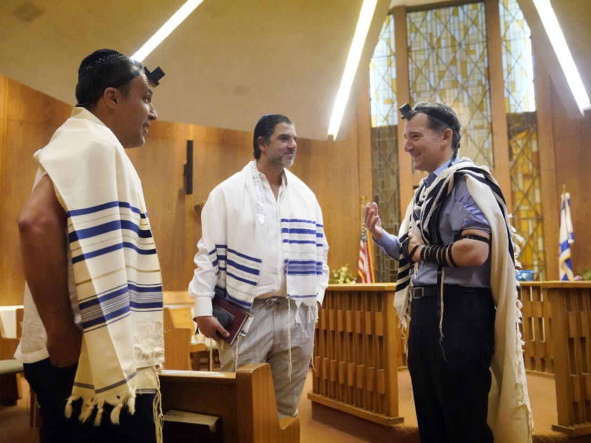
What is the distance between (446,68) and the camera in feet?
28.0

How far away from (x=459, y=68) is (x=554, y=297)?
20.2 feet

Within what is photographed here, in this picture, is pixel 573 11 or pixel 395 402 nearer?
pixel 395 402

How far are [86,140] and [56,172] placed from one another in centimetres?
10

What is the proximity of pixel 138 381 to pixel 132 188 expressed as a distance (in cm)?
39

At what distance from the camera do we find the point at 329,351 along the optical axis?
366cm

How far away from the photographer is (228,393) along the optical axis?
111cm

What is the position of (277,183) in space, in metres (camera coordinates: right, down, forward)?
(-0.08, -0.17, 2.35)

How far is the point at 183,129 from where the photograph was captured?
760cm

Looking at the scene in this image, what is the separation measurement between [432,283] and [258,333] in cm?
68

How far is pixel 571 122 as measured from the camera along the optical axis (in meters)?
7.77

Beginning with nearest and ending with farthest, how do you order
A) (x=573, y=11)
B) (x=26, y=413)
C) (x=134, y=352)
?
1. (x=134, y=352)
2. (x=26, y=413)
3. (x=573, y=11)

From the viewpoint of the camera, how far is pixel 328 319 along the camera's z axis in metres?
3.69

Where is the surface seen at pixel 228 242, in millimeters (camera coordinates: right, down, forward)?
(-269, 85, 2153)

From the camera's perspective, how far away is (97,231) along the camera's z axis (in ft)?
3.39

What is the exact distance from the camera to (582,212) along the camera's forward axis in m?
7.59

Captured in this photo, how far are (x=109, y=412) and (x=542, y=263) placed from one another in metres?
7.90

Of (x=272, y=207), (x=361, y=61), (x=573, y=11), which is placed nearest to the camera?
(x=272, y=207)

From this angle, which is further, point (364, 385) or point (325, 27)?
point (325, 27)

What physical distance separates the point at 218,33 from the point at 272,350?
4.98 metres

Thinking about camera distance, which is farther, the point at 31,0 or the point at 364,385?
the point at 31,0

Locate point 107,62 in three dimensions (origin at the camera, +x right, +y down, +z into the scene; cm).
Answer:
(-43, -37, 124)

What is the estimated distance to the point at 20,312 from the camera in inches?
169
